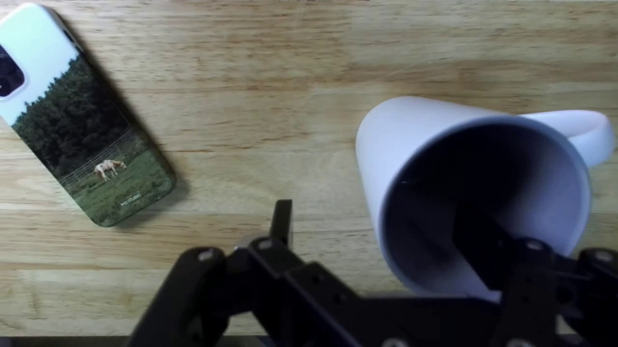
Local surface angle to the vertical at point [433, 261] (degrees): 0
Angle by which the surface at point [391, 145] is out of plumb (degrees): 3
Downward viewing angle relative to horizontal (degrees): 71
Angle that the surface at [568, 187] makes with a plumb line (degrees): 11
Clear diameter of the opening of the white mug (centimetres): 8
